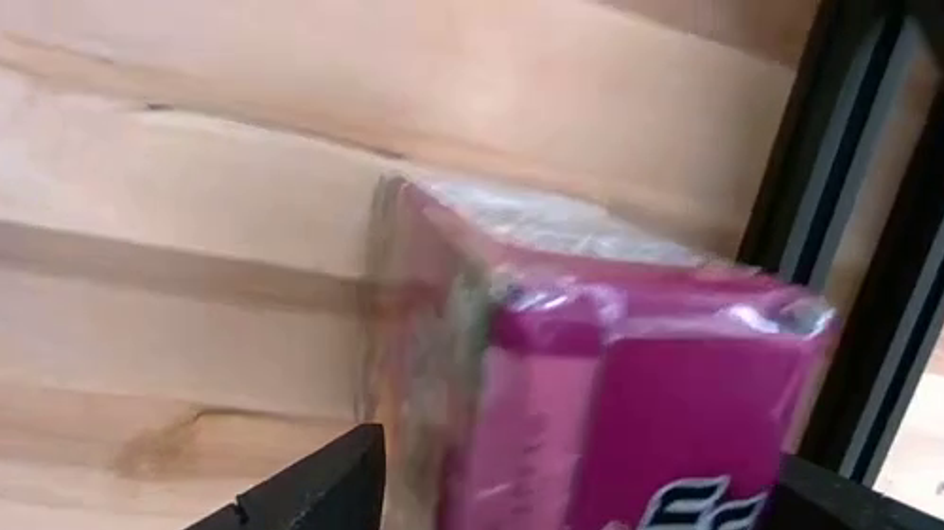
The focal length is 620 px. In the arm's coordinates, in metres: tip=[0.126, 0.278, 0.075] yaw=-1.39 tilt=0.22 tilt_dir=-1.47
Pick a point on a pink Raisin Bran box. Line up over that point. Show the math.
Pink Raisin Bran box: at (630, 455)
Spot straight below the gripper: (548, 445)
Gap right in the image ≈ -0.003 m
Gap up in the image ≈ 0.022 m
Image right, in the arm's axes = (cos(yaw), sin(yaw)) = (cos(-1.39), sin(-1.39)) = (0.180, -0.984)
Image up, in the arm's axes = (-sin(yaw), cos(yaw)) = (0.984, 0.180)
Move = gap right × image right + gap up × image up = -0.003 × (0.180, -0.984) + 0.022 × (0.984, 0.180) = (0.021, 0.007) m
Goal = tip + move = (0.126, 0.278) + (0.021, 0.007) = (0.147, 0.285) m
Length of the move = √(0.021² + 0.007²) = 0.022 m
Lined up already (within 0.02 m)? 0.022 ≥ 0.02, so no
